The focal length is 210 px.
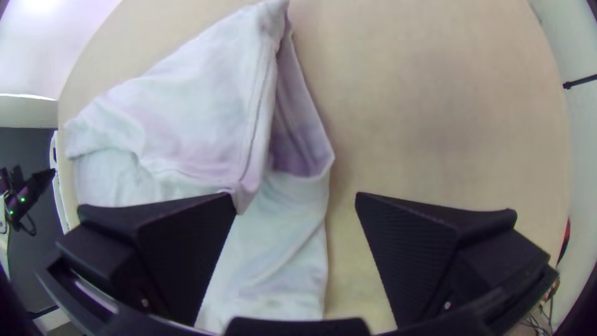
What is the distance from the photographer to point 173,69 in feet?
0.53

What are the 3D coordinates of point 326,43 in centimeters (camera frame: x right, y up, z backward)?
(2.3, 8.1, -16.2)

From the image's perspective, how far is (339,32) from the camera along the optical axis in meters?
0.16

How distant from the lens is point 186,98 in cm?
15.8

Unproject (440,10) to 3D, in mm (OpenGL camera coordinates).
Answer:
(130, 121, -136)

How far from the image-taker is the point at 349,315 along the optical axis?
0.16m

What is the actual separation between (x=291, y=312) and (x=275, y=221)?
0.10 metres

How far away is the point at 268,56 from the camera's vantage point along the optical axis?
0.13m

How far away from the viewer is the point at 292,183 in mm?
150

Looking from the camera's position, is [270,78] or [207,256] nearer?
[207,256]

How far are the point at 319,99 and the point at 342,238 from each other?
115mm

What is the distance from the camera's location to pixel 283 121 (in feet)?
0.50

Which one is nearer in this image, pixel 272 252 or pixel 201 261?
pixel 201 261

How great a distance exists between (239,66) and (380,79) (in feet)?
0.35

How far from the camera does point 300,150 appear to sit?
0.15 m

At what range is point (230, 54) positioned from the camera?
5.60 inches

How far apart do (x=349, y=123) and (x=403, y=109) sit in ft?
0.14

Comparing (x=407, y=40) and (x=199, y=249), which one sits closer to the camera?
(x=199, y=249)

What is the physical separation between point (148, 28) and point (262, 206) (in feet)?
0.96

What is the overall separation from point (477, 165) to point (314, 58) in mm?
167

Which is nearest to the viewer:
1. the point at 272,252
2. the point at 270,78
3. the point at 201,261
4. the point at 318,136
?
the point at 201,261

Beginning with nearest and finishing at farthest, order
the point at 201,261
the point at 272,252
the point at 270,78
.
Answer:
1. the point at 201,261
2. the point at 270,78
3. the point at 272,252

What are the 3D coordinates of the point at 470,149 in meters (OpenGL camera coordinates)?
(0.142, -0.006, -0.135)
